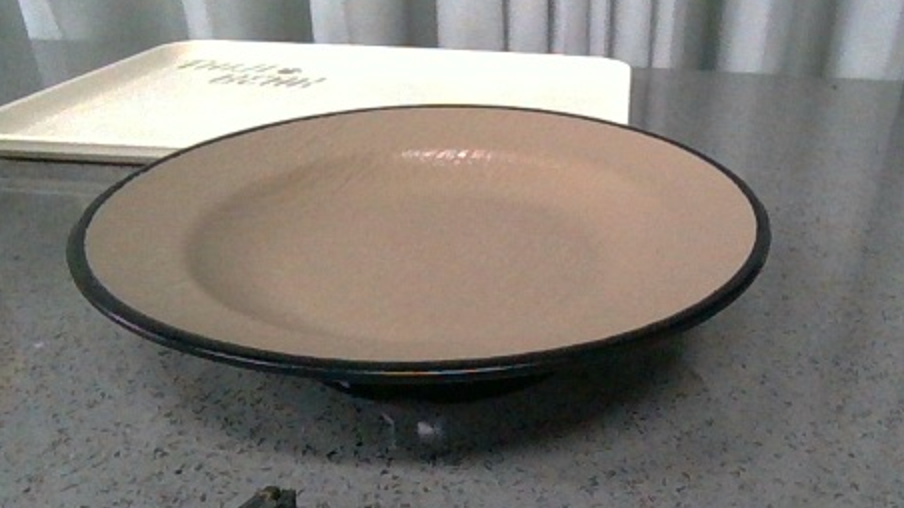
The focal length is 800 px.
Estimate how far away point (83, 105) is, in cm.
54.9
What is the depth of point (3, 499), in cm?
21.1
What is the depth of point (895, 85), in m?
0.649
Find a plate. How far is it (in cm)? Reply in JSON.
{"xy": [383, 245], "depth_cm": 31.1}
